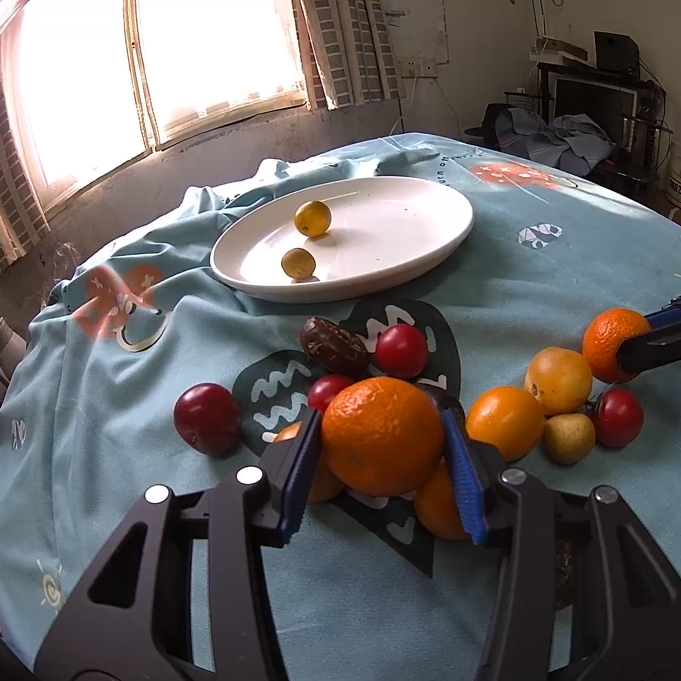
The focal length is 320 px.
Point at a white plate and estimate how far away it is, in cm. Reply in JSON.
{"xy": [393, 228], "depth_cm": 32.1}
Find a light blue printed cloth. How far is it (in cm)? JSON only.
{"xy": [373, 600], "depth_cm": 10.0}
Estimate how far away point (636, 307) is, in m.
0.194
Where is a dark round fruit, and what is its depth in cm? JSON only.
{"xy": [402, 351], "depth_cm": 17.6}
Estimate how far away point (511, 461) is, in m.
0.140
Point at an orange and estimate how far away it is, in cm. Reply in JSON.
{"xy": [381, 427], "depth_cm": 10.0}
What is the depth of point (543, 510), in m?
0.060
